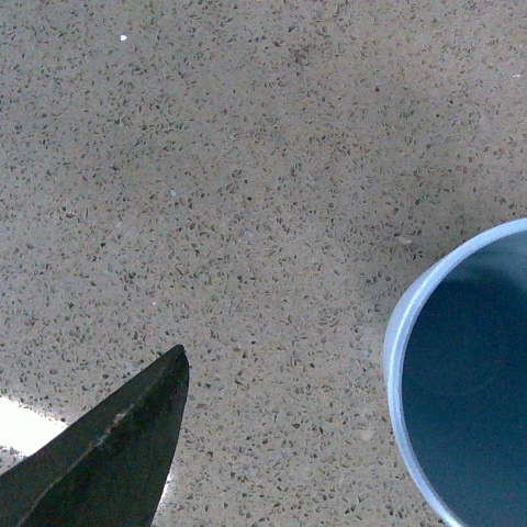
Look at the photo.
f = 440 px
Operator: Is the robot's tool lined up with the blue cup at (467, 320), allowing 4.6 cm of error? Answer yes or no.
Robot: no
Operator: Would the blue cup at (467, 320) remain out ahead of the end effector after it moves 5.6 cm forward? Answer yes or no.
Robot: yes
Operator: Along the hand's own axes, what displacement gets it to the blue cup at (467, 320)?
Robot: right: 5.6 cm; down: 4.9 cm; forward: 8.3 cm
